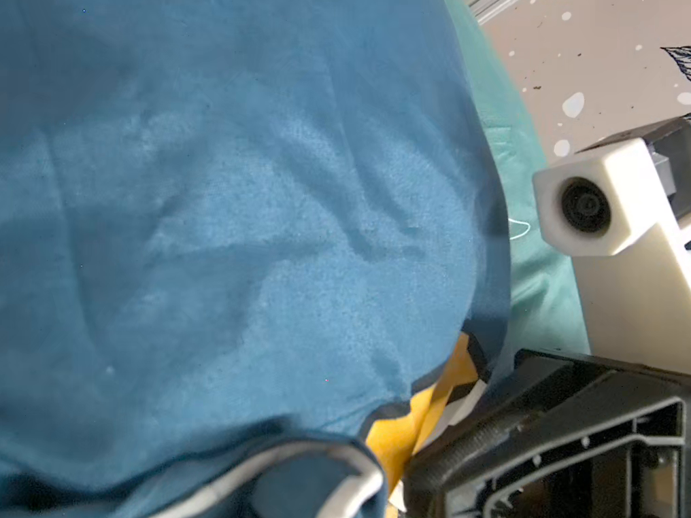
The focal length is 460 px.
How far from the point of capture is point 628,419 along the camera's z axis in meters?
0.132

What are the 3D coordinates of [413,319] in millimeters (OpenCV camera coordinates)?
(19, 16, 130)

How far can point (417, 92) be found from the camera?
0.157m

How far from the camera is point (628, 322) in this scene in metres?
0.165

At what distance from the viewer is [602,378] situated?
15.0 cm

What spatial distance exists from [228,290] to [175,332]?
1.2cm

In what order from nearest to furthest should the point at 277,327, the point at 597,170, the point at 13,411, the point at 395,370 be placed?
the point at 13,411 < the point at 277,327 < the point at 395,370 < the point at 597,170

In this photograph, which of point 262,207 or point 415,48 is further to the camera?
point 415,48

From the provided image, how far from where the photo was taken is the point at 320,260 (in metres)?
0.102

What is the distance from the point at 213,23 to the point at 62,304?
66 millimetres

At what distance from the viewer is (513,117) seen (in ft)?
1.419

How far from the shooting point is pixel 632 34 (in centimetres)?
67.8

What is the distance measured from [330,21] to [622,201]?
0.102 m

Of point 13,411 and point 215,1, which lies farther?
point 215,1

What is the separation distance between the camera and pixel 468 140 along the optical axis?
0.174 meters

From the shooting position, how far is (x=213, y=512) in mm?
85

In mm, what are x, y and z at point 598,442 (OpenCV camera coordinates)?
(73, 50, 133)

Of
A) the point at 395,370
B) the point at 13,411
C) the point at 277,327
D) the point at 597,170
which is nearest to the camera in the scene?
the point at 13,411

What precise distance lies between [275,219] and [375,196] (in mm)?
35

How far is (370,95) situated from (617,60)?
70.9cm

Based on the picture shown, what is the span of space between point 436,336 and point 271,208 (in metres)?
0.069

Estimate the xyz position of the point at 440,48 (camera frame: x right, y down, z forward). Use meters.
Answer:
(0.036, -0.075, 0.179)

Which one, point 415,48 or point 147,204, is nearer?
point 147,204
